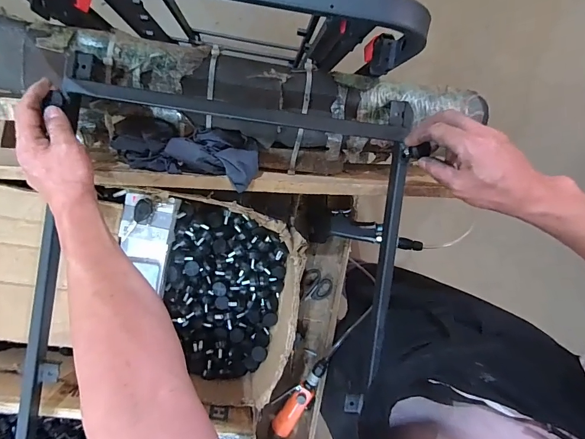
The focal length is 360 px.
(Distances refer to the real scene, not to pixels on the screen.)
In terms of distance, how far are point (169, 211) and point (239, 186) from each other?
0.149 metres

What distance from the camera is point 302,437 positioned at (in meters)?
0.802

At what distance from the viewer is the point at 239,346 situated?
2.260ft

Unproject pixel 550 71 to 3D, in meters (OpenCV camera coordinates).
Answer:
(1.197, -0.692, 1.728)

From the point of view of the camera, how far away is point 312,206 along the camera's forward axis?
0.765 metres

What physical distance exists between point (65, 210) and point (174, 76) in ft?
0.786

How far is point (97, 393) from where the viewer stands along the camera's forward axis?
1.048ft

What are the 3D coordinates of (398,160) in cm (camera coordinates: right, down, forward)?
(15.0, -8.5, 52.2)

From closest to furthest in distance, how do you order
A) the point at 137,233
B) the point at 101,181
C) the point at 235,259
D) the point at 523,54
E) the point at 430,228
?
the point at 101,181
the point at 137,233
the point at 235,259
the point at 430,228
the point at 523,54

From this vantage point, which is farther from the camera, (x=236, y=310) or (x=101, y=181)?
(x=236, y=310)

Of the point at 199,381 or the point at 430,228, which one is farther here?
the point at 430,228

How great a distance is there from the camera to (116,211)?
582 mm

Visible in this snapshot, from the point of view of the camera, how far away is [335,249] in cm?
79.4

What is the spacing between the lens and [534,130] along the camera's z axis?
71.17 inches

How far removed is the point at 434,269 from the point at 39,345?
4.053 ft

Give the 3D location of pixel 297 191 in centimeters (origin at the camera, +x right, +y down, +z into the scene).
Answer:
(0.6, -4.4, 56.0)

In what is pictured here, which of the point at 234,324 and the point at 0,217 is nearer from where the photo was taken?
the point at 0,217

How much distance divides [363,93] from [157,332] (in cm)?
42.9

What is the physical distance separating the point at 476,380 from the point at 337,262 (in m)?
0.460

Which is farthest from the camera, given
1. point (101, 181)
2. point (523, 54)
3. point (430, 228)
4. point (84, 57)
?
point (523, 54)

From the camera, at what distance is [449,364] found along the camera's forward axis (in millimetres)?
387

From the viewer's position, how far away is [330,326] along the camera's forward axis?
2.535 feet

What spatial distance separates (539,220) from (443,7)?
1902 mm
